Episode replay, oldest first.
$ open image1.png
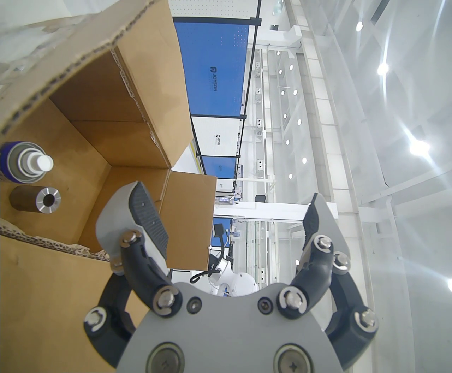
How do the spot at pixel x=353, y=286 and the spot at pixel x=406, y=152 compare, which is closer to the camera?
The spot at pixel x=353, y=286.

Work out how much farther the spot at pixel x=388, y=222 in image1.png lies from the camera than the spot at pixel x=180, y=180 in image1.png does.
3.4 m.

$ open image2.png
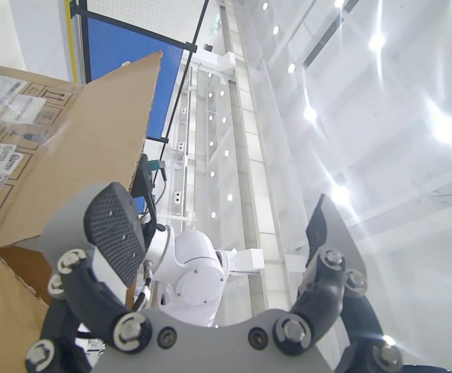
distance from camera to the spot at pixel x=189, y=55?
2.3 m.

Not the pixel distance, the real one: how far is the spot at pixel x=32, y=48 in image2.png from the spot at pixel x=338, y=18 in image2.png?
5.7 m.

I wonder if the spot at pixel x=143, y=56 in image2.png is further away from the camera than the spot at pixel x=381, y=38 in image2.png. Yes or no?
No.

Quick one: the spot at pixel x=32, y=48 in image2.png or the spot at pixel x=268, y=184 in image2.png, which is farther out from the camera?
The spot at pixel x=268, y=184 in image2.png.

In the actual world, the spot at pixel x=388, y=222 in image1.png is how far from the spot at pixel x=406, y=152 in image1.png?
1.7 m.

